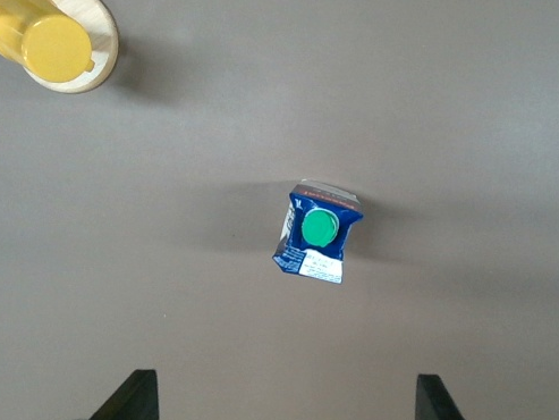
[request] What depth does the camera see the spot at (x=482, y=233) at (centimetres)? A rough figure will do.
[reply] 57 cm
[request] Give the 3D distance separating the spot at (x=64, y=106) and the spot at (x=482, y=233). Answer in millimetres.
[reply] 583 mm
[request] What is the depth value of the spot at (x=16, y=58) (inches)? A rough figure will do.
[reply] 18 in
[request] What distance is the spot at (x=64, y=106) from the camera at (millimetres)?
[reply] 611 mm
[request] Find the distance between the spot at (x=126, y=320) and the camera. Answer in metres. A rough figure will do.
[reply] 0.64 m
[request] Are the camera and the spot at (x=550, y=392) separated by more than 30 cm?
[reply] Yes
